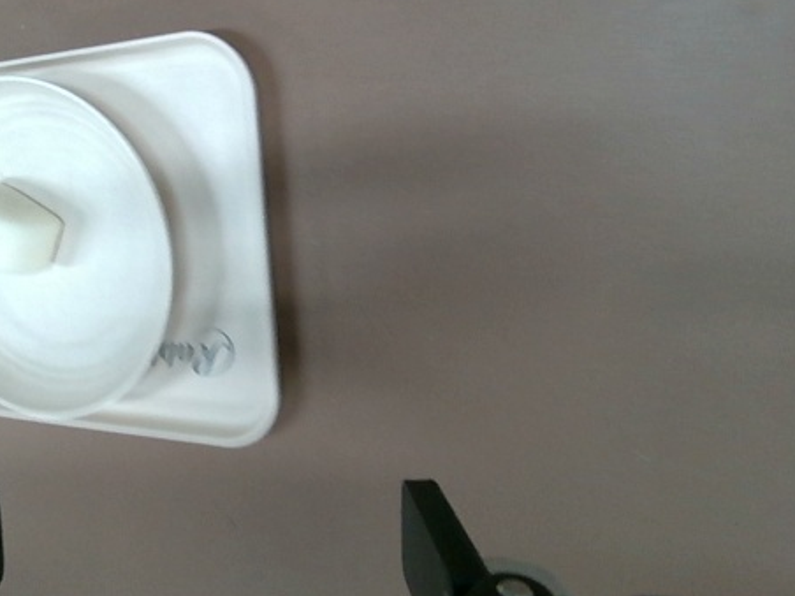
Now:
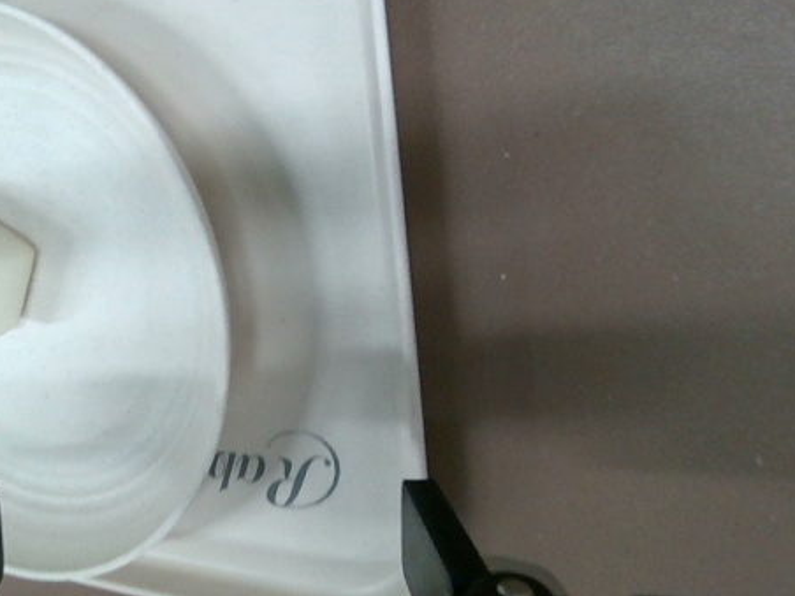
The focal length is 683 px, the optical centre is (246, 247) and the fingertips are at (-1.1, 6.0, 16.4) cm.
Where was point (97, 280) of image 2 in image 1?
[98, 242]
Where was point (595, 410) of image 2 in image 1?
[373, 310]
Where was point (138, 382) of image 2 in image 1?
[119, 301]
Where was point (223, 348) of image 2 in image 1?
[170, 281]
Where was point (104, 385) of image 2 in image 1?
[99, 304]
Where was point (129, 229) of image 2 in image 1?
[119, 212]
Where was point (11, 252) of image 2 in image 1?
[48, 222]
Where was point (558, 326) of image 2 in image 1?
[344, 268]
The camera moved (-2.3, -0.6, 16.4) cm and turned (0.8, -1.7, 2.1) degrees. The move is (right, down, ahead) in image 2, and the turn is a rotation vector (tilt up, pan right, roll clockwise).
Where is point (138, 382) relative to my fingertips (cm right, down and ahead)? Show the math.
In image 1: (119, 301)
Lens distortion: small
With the camera's turn undone = (119, 301) rotated by (-0.8, 1.7, -2.1) degrees = (142, 315)
Shift in y = 315 - 382 = -67 px
Pixels from centre = 315 - 247 = 68 px
Depth = (focal length * move down - pixels from centre * move ahead) / shift = (683 * (-0.6) - 68 * 16.4) / (-67) = (-409.8 - 1115.2) / (-67) = -1525 / (-67) = 22.8 cm
Right of the camera = (x - centre x) * depth / focal length = (138 - 246) * 22.8 / 683 = -3.6 cm
Down from the camera = (y - centre y) * depth / focal length = (382 - 247) * 22.8 / 683 = 4.5 cm
From the fingertips = (right, down, depth) - fingertips = (-3.6, 4.5, 22.8) - (-1.1, 6.0, 16.4) = (-2.5, -1.5, 6.4) cm
Would the fingertips close on that exact spot? no
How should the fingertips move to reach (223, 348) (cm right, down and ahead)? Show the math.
In image 1: (170, 281)
Lens distortion: small
With the camera's turn undone = (170, 281) rotated by (-0.8, 1.7, -2.1) degrees = (192, 293)
Shift in y = 293 - 348 = -55 px
Pixels from centre = 293 - 247 = 46 px
Depth = (focal length * move down - pixels from centre * move ahead) / shift = (683 * (-0.6) - 46 * 16.4) / (-55) = (-409.8 - 754.4) / (-55) = -1164.2 / (-55) = 21.2 cm
Right of the camera = (x - centre x) * depth / focal length = (223 - 246) * 21.2 / 683 = -0.7 cm
Down from the camera = (y - centre y) * depth / focal length = (348 - 247) * 21.2 / 683 = 3.1 cm
From the fingertips = (right, down, depth) - fingertips = (-0.7, 3.1, 21.2) - (-1.1, 6.0, 16.4) = (0.4, -2.9, 4.8) cm
Would the fingertips close on that exact spot? no
